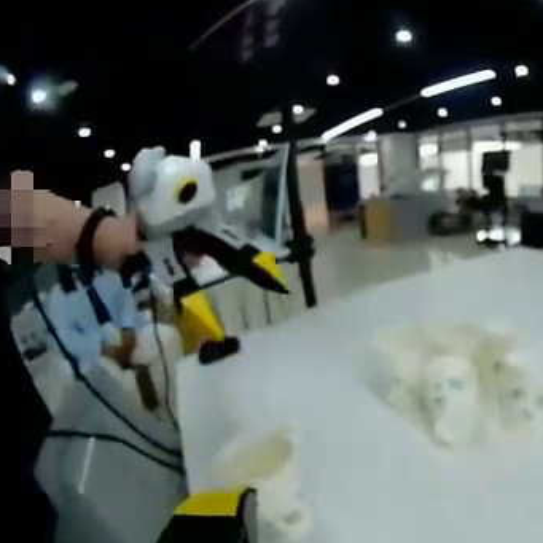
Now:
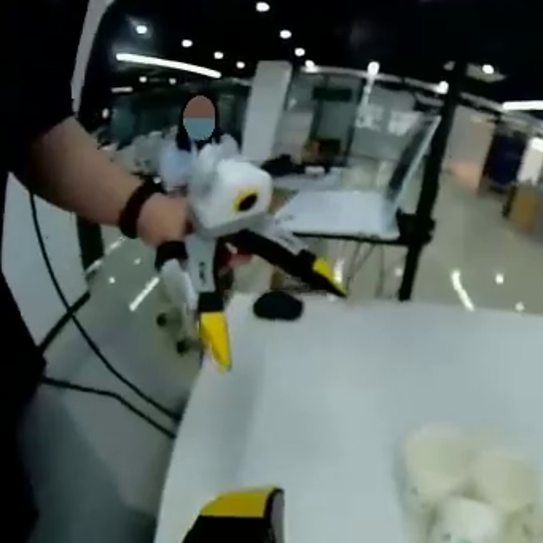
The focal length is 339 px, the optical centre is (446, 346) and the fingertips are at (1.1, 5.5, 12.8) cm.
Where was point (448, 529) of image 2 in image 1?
[438, 381]
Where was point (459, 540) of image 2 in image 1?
[449, 380]
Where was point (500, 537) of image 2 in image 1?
[478, 371]
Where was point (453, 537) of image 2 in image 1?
[444, 382]
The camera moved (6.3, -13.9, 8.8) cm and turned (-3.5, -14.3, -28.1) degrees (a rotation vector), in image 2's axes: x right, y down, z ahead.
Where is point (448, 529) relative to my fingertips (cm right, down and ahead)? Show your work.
Match in image 1: (438, 381)
Lens distortion: too large to triangulate
Depth by eye ≈ 28.6 cm
Right of the camera ≈ 0.2 cm
Down from the camera ≈ 17.2 cm
From the fingertips = (right, down, depth) - fingertips = (0.2, 17.2, 28.6) - (1.1, 5.5, 12.8) = (-0.9, 11.7, 15.8) cm
Between the fingers? no
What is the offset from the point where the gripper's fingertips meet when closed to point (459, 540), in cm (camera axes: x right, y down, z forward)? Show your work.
Match in image 1: (449, 380)
Lens distortion: too large to triangulate
Depth by eye ≈ 27.6 cm
Right of the camera ≈ 1.2 cm
Down from the camera ≈ 17.9 cm
From the fingertips = (right, down, depth) - fingertips = (1.2, 17.9, 27.6) - (1.1, 5.5, 12.8) = (0.1, 12.4, 14.8) cm
Between the fingers? no
